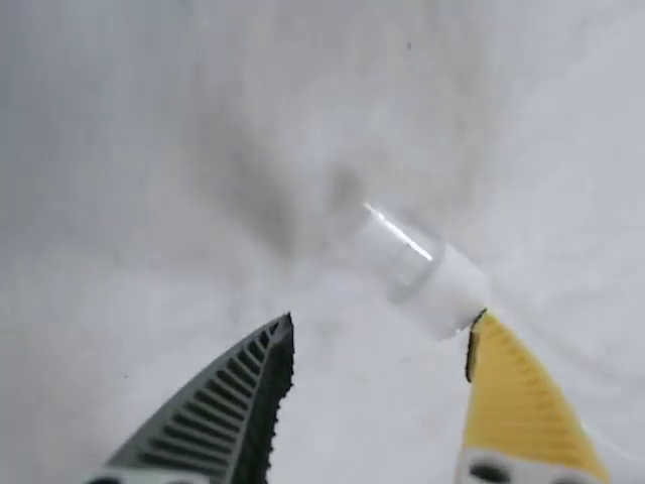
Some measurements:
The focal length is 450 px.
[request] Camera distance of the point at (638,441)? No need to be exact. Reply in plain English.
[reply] The camera's distance to the point at (638,441) comes out to 17 centimetres.
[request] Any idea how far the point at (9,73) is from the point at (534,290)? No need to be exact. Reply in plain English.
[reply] Measured point to point, the point at (9,73) and the point at (534,290) are 15 centimetres apart.
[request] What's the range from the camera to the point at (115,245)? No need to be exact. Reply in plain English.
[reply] The distance between the lens and the point at (115,245) is 13 centimetres.
